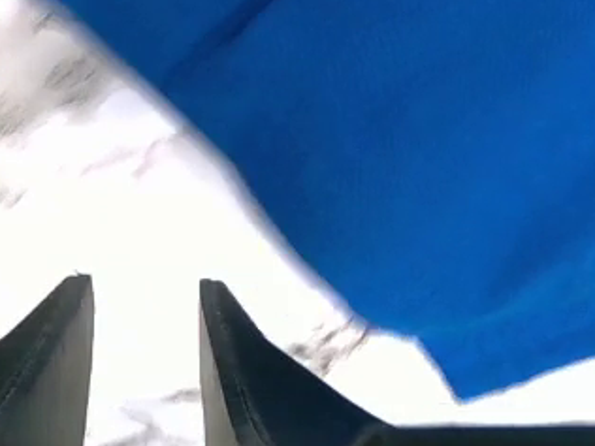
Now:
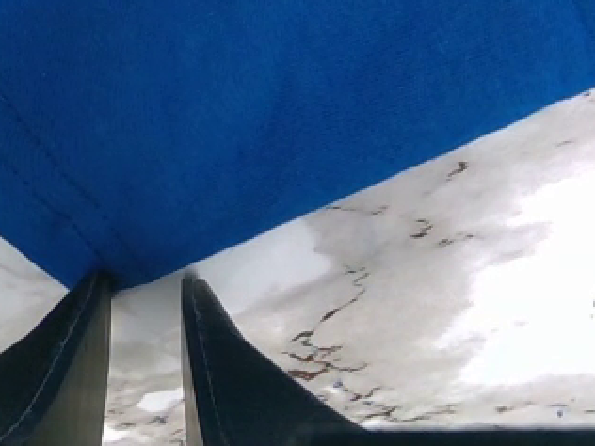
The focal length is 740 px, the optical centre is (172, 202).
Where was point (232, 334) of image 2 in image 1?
on the gripper
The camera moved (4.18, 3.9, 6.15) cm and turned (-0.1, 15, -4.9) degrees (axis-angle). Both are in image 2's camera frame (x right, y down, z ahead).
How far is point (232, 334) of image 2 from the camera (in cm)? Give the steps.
Match in image 1: it moves with the camera, so can't triangulate
Estimated depth ≈ 11.1 cm
